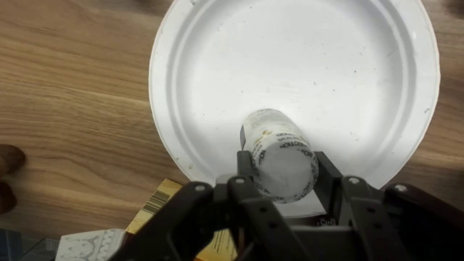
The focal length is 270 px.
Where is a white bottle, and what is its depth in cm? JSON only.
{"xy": [284, 158], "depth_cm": 14.9}
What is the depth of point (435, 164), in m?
0.23
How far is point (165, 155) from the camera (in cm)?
25.2
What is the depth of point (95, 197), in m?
0.27
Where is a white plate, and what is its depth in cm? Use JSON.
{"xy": [329, 61], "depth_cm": 21.4}
